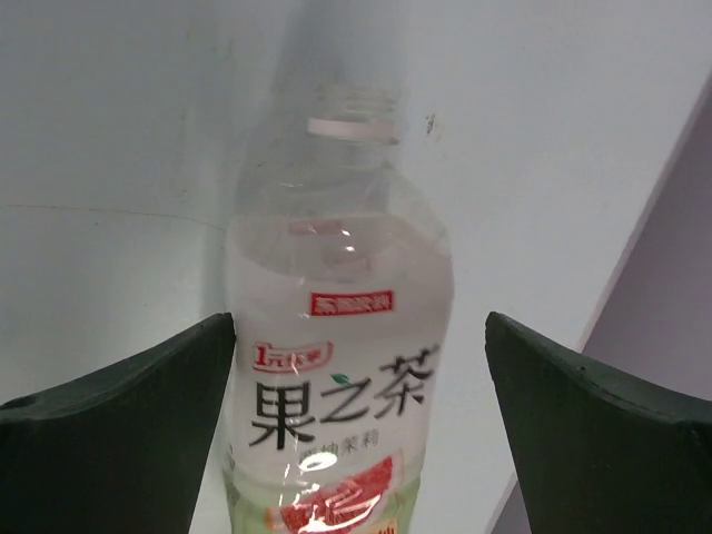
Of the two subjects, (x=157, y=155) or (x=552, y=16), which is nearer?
(x=157, y=155)

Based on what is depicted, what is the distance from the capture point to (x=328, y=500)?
16.4 cm

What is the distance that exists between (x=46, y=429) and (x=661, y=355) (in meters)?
0.380

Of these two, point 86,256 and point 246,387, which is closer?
point 246,387

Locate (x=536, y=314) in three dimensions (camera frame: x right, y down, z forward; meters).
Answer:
(0.116, 0.029, 0.285)

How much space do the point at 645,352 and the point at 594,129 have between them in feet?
0.627

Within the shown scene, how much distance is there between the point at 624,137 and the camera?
25.4 centimetres

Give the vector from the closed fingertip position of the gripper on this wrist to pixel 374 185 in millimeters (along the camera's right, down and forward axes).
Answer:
(8, -57, 56)

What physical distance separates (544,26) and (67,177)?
218 mm

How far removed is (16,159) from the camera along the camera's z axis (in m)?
0.150

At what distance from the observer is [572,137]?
239 mm

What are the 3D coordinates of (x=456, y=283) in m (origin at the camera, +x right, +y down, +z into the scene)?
(0.055, 0.008, 0.248)

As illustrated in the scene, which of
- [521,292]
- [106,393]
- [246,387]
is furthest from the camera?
[521,292]

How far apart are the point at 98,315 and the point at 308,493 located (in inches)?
4.44

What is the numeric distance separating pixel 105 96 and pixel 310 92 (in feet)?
0.248

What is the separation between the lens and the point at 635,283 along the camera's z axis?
34.3cm

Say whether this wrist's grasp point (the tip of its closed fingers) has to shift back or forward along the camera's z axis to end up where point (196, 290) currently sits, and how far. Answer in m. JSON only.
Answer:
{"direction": "forward", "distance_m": 0.043}

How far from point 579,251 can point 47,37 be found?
0.286 meters

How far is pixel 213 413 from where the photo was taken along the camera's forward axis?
0.417 ft

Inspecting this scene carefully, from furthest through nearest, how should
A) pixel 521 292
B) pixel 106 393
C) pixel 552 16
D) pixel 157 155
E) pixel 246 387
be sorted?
pixel 521 292, pixel 552 16, pixel 157 155, pixel 246 387, pixel 106 393

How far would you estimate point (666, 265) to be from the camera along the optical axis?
32.8cm

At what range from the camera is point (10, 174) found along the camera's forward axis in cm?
15.1

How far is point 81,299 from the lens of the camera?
0.176 meters

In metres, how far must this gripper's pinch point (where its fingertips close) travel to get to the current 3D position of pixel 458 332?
0.132

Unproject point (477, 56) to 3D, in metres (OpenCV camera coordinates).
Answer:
(0.054, -0.099, 0.200)

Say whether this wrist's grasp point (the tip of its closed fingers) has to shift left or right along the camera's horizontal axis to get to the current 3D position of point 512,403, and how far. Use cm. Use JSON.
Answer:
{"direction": "right", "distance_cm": 4.3}

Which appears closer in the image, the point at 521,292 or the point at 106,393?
the point at 106,393
